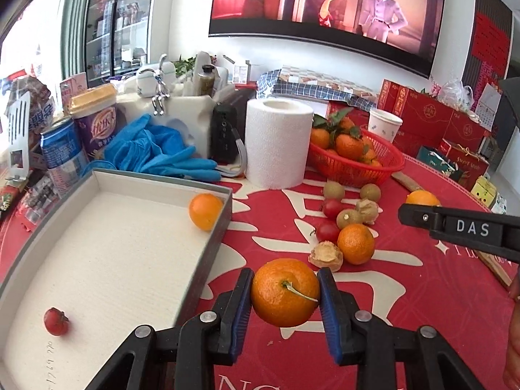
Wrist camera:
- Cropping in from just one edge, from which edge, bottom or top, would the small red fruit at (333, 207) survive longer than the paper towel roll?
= top
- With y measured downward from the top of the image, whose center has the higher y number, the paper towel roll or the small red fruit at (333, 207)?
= the small red fruit
